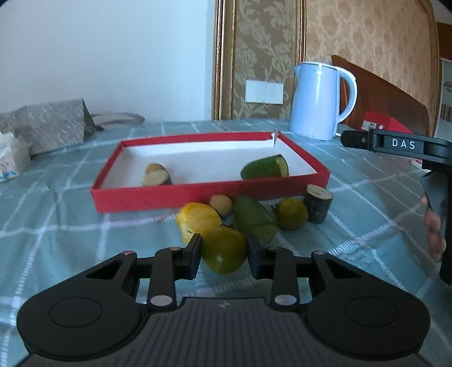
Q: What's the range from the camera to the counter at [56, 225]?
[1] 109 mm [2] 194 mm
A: 2
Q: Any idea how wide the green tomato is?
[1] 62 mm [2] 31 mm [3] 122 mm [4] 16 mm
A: 2
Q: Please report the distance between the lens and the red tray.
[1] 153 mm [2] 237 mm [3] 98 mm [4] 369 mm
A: 2
